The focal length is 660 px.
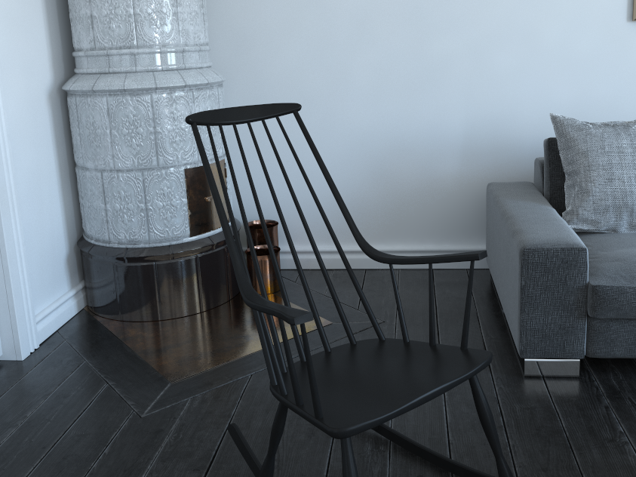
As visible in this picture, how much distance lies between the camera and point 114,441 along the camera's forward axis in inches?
84.0

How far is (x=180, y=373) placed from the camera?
8.28 ft

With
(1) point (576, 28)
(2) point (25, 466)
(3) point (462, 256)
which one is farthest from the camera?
(1) point (576, 28)

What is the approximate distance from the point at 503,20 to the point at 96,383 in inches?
93.7

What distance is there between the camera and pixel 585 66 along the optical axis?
3093mm

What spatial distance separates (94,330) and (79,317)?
7.8 inches

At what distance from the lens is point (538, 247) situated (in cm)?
222

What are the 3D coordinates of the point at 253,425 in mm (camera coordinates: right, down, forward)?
(-203, 589, 2179)

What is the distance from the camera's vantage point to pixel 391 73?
10.6 ft

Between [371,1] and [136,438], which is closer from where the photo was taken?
[136,438]

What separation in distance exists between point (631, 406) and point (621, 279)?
0.40 m

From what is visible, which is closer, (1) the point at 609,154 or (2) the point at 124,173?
(1) the point at 609,154

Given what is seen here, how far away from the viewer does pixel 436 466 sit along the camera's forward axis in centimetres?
193

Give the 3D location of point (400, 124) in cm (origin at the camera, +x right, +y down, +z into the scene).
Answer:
(42, -57, 329)

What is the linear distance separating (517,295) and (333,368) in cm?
85

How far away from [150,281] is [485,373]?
146cm

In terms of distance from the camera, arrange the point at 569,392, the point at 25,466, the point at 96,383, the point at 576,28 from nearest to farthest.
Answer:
the point at 25,466, the point at 569,392, the point at 96,383, the point at 576,28

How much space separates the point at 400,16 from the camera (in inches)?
123

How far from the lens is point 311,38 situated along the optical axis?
322cm

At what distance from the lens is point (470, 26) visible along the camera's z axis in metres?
3.11

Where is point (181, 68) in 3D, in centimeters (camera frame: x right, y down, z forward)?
(-59, -74, 283)

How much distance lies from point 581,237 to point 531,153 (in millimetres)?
747

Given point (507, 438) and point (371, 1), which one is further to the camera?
point (371, 1)
